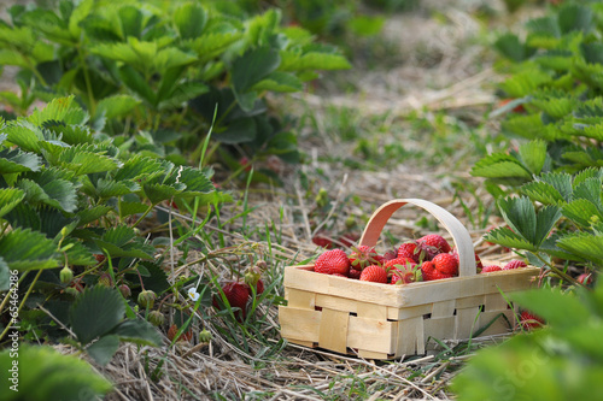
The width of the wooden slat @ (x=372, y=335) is 2.8 centimeters.
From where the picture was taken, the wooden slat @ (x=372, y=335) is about 92.4 centimeters away.
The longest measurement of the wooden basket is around 23.4 centimeters.
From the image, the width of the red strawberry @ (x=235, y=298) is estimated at 3.5 centimeters.
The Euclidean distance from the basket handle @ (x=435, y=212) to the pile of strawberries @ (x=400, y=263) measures 6.0 centimeters.
